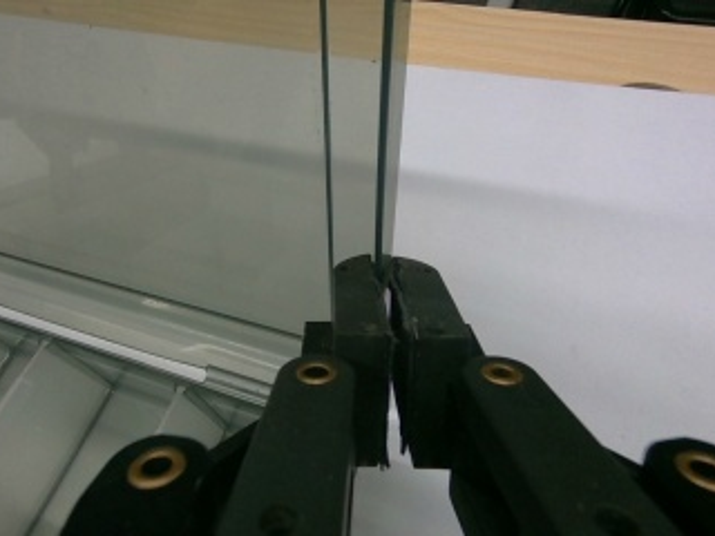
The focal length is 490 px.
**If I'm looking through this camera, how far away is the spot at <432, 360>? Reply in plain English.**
From the lens, the spot at <432, 360> is about 7.7 centimeters away.

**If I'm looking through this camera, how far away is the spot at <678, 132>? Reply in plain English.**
From the lens, the spot at <678, 132> is about 22.0 centimeters away.

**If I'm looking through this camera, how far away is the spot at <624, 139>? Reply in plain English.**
From the lens, the spot at <624, 139> is about 22.1 centimeters away.

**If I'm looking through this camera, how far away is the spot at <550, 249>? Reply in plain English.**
From the lens, the spot at <550, 249> is about 19.5 centimeters away.

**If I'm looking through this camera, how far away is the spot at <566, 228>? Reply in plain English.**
From the lens, the spot at <566, 228> is about 19.9 centimeters away.

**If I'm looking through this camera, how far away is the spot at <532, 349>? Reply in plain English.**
From the lens, the spot at <532, 349> is about 17.4 centimeters away.

